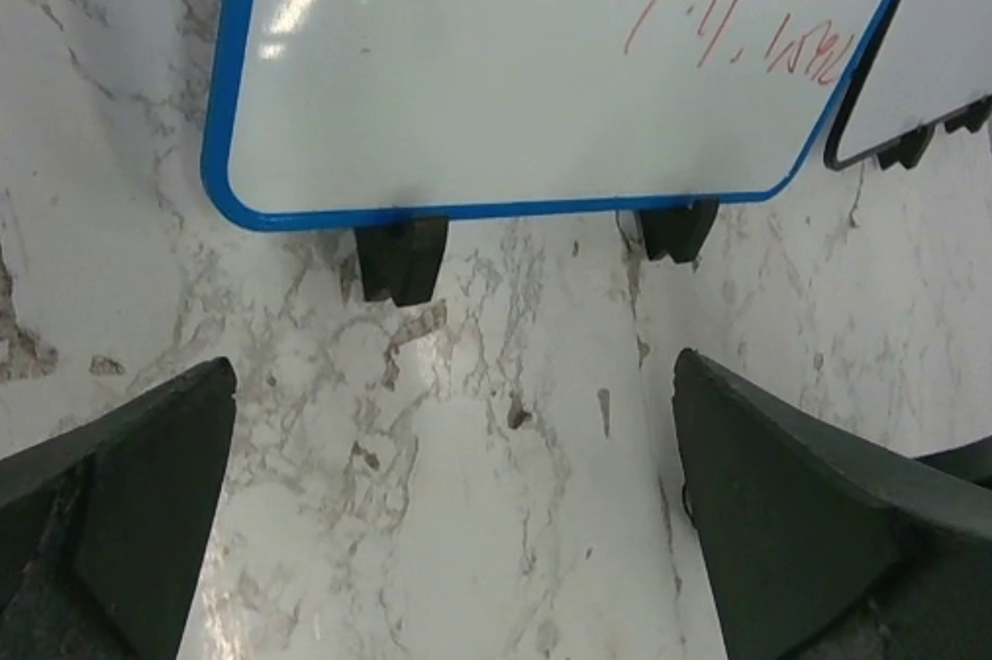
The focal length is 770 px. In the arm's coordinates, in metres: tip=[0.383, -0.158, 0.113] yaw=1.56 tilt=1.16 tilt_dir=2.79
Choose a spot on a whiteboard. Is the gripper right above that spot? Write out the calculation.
Whiteboard: at (551, 8)
Spot straight below the gripper: (246, 387)
Offset right in the picture ≈ 0.062 m
Offset up in the picture ≈ 0.112 m
Picture right, in the arm's axes = (cos(yaw), sin(yaw)) = (cos(1.56), sin(1.56)) = (0.011, 1.000)
Picture up, in the arm's axes = (-sin(yaw), cos(yaw)) = (-1.000, 0.011)
Move = offset right * picture right + offset up * picture up = 0.062 * (0.011, 1.000) + 0.112 * (-1.000, 0.011) = (-0.111, 0.063) m
Target = tip + move = (0.383, -0.158) + (-0.111, 0.063) = (0.272, -0.095) m
Distance to move = sqrt((-0.111)^2 + 0.063^2) = 0.128 m
Lined up (within 0.02 m)? 0.128 >= 0.02, so no
